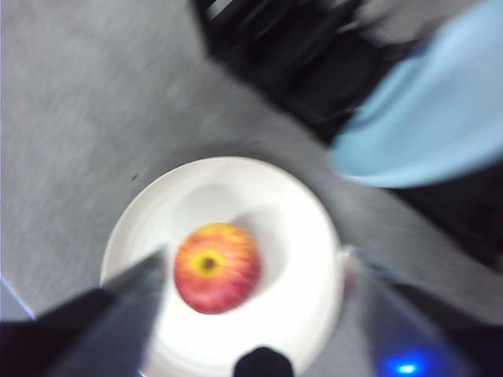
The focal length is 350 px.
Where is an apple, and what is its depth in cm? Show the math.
Pixel: (217, 263)
Edge pixels: (217, 223), (217, 312)
Span in the image = 312 - 223 = 89 px
True span ≈ 6.5 cm
Depth = focal length × true span / span in the image = 350 × 6.5 / 89 = 25.6 cm
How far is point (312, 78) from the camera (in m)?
0.34
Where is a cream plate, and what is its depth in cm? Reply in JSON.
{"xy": [291, 312], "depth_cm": 30.6}
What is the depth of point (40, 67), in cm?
39.3
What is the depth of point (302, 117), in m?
0.34
